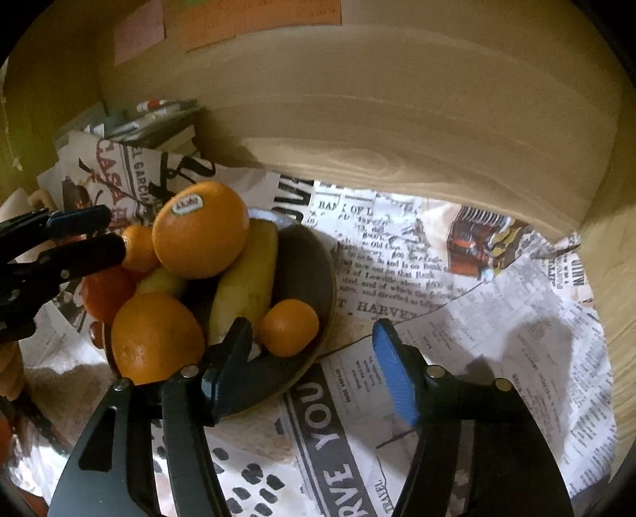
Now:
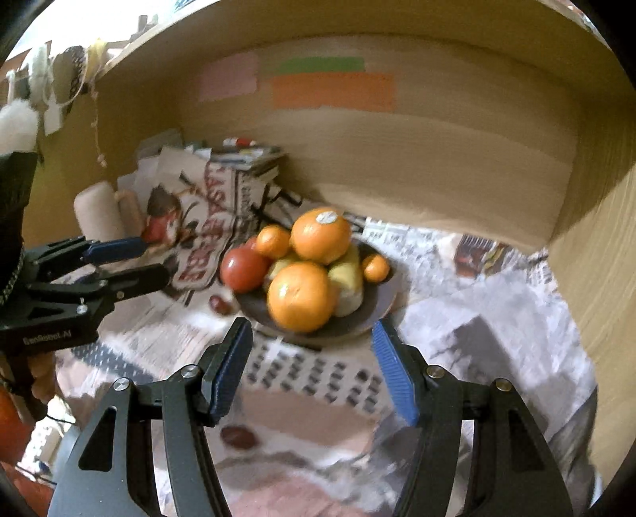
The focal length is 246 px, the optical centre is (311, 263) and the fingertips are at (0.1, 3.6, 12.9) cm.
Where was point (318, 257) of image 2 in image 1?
[184, 269]
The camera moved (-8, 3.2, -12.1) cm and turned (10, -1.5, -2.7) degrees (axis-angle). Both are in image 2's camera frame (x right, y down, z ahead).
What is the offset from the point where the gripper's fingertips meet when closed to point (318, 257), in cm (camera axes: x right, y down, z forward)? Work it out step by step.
In image 1: (184, 269)
Lens distortion: small
Without the rotation = (184, 269) rotated by (-10, 1.5, 2.7) degrees = (189, 306)
Shift in x = 189 - 318 = -129 px
Pixels from centre = 189 - 311 = -122 px
Depth = (focal length * move right - pixels from centre * move ahead) / shift = (246 * (-8) - (-122) * (-12.1)) / (-129) = (-1968 - 1476.2) / (-129) = -3444.2 / (-129) = 26.7 cm
Right of the camera = (x - centre x) * depth / focal length = (318 - 311) * 26.7 / 246 = 0.8 cm
Down from the camera = (y - centre y) * depth / focal length = (257 - 263) * 26.7 / 246 = -0.7 cm
From the fingertips = (right, down, depth) - fingertips = (0.8, -0.7, 26.7) - (0.1, 3.6, 12.9) = (0.7, -4.3, 13.8) cm
Between the fingers? no
